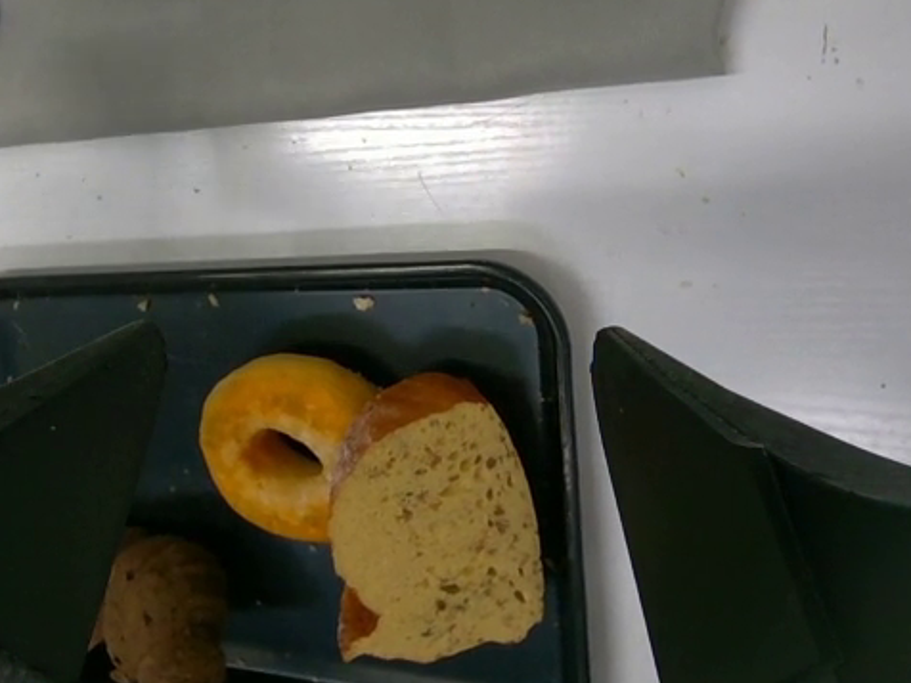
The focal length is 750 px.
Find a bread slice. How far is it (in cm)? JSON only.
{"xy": [435, 536], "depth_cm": 30.0}
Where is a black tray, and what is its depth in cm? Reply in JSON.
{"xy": [477, 322], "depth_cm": 32.4}
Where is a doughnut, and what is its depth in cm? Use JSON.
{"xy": [278, 418], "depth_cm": 32.3}
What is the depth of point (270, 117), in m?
0.331
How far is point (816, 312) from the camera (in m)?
0.282
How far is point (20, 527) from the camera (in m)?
0.096
